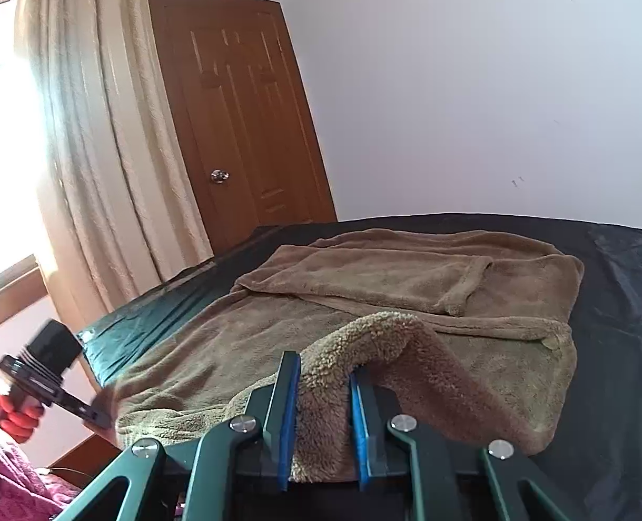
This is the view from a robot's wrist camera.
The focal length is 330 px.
Query: Find a tan fleece garment. Give the pixel, then the depth in cm.
Result: [412, 282], 38.3 cm
Query: closest to cam between the spot at [297, 192] and the spot at [334, 262]?
Result: The spot at [334, 262]
Query: Has the spot at [203, 73] got more than 200 cm of space between it and the camera?
Result: No
Query: I need to know which of the spot at [357, 380] and the wooden door is farther from the camera.
Result: The wooden door
